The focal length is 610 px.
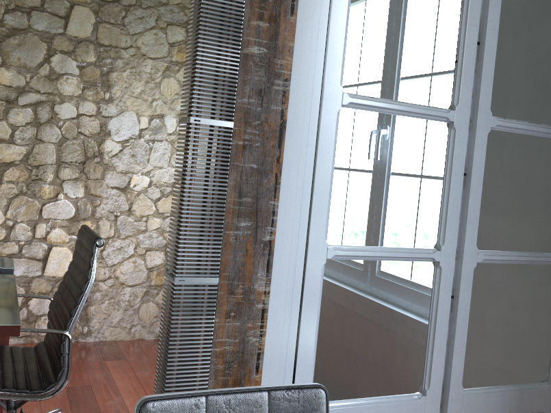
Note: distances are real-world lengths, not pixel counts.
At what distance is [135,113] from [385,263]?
3.00m

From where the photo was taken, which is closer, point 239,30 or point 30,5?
point 239,30

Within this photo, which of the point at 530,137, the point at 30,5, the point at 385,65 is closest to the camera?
the point at 385,65

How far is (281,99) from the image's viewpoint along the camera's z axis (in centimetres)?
158

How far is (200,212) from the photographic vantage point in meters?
1.51

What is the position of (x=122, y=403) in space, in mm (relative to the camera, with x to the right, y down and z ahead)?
(-844, 1081, 3410)

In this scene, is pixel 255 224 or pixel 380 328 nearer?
pixel 255 224

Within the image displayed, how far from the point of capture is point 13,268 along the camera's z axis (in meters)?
3.13

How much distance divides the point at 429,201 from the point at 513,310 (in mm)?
522

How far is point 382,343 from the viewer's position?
183 cm

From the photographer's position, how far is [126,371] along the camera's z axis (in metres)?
3.89

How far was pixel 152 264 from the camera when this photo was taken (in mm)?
4535

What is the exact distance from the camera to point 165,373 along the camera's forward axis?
1540 millimetres

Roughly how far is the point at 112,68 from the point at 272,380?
318cm

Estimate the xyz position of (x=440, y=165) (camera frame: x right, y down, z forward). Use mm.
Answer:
(506, -125, 1852)

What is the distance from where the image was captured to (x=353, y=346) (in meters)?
1.79

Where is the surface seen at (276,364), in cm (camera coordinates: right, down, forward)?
(0, 43, 167)

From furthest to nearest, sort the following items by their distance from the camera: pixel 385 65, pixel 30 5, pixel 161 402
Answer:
pixel 30 5 > pixel 385 65 > pixel 161 402

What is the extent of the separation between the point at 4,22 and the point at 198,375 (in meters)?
3.30

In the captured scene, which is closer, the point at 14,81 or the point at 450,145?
the point at 450,145

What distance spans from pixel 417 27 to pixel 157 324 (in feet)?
11.2

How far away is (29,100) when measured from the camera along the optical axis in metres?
4.05

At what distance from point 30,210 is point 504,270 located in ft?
10.6
